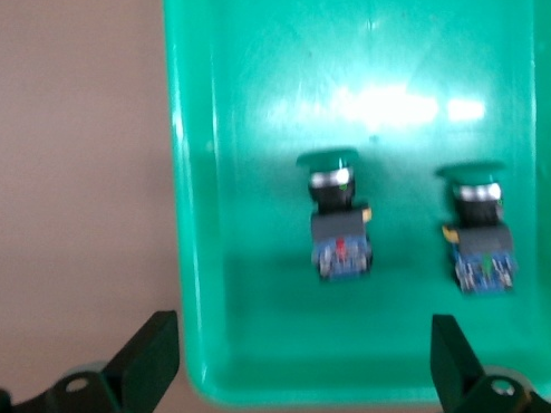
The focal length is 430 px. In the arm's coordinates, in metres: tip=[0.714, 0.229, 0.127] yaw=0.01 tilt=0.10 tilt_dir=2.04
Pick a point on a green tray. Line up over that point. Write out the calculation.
Green tray: pixel (379, 32)
Going straight down, the gripper lands at: (325, 261)
Offset right in the picture ≈ 0.036 m
Offset up in the picture ≈ 0.144 m
Picture right, in the arm's axes = (cos(yaw), sin(yaw)) = (cos(0.01), sin(0.01)) = (1.000, 0.010)
Picture up, in the arm's axes = (-sin(yaw), cos(yaw)) = (-0.010, 1.000)
Move = offset right × picture right + offset up × picture up = 0.036 × (1.000, 0.010) + 0.144 × (-0.010, 1.000) = (0.035, 0.144) m
Target = tip + move = (0.714, 0.229) + (0.035, 0.144) = (0.749, 0.373) m
Distance to move = √(0.035² + 0.144²) = 0.148 m
Lined up to begin with (within 0.02 m)? 0.148 ≥ 0.02, so no
